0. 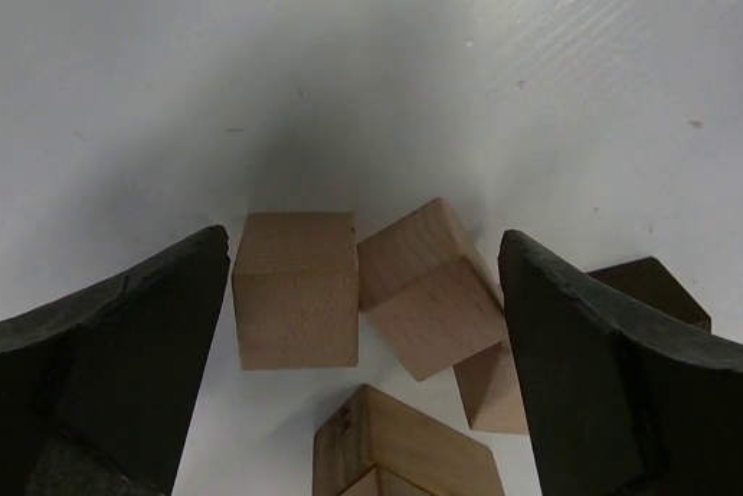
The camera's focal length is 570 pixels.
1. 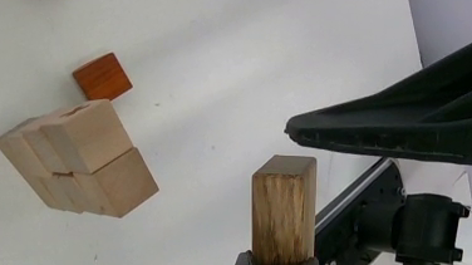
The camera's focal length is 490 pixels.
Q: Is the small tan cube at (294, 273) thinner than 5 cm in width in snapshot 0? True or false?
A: True.
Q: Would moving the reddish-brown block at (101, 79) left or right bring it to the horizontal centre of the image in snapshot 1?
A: right
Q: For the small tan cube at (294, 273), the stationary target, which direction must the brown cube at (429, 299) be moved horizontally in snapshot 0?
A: left
